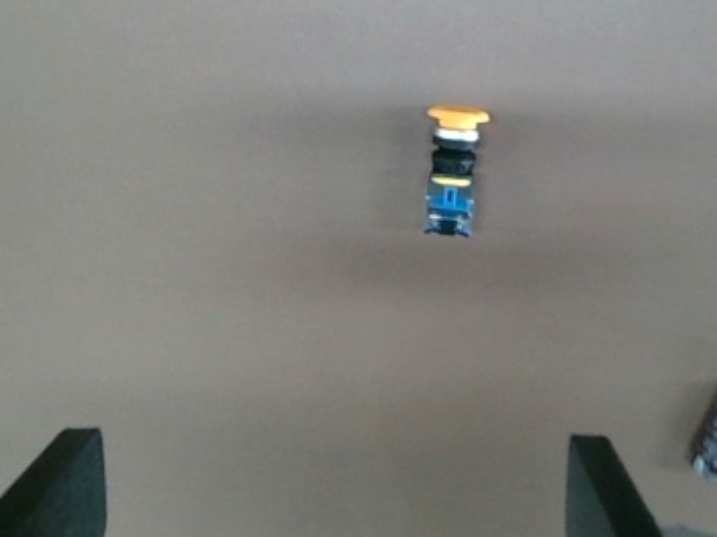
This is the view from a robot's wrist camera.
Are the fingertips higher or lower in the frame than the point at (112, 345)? lower
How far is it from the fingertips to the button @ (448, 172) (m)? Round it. approximately 0.34 meters
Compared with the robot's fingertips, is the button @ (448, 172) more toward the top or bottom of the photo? top
